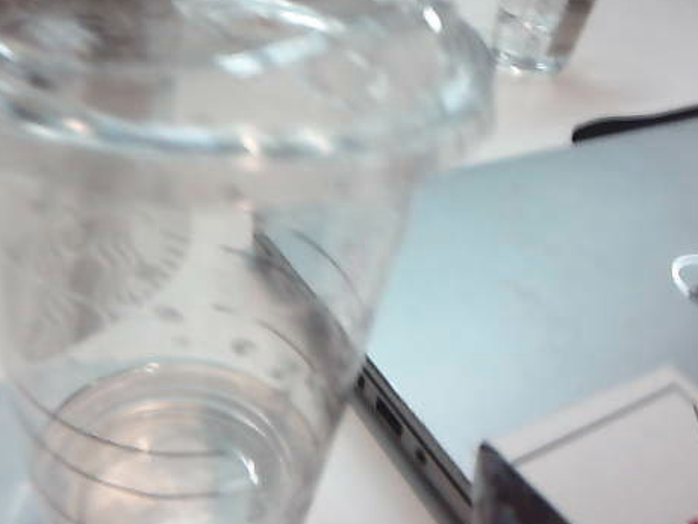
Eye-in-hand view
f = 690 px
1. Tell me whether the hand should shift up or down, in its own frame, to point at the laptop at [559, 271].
down
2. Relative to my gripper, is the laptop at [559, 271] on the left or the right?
right
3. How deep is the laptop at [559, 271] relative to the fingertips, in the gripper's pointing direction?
6.5 inches
